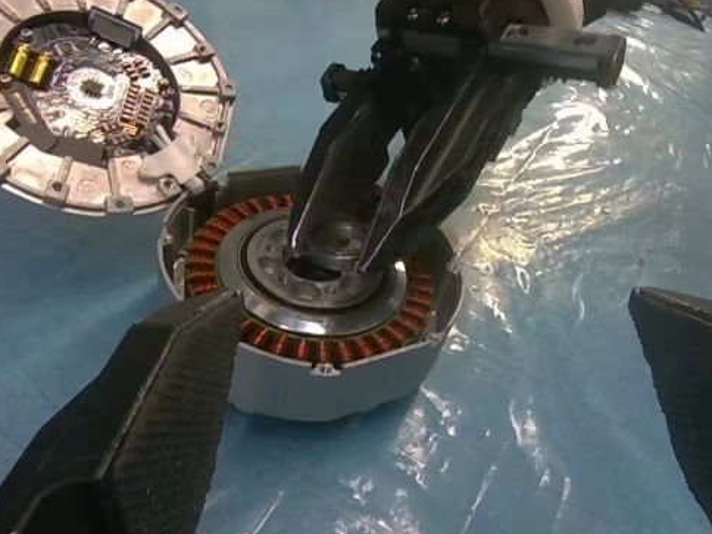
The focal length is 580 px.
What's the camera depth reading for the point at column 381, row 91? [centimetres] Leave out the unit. 18.8
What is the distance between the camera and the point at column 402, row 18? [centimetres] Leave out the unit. 17.1
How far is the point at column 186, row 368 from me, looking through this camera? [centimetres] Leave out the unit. 7.6
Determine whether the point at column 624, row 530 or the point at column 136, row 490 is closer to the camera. point at column 136, row 490
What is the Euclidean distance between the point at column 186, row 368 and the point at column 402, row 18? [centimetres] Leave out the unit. 13.5
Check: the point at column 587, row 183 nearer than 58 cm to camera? Yep
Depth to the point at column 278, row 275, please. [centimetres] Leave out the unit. 17.2
